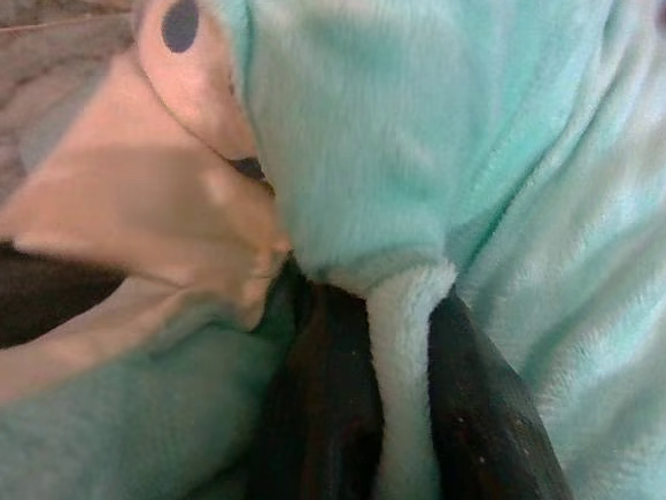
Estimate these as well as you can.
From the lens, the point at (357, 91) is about 7 centimeters away.
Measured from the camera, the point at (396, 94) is 7 centimeters away.
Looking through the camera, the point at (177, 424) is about 7 centimeters away.
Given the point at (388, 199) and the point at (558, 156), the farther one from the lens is the point at (558, 156).
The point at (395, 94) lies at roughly 7 centimeters from the camera.
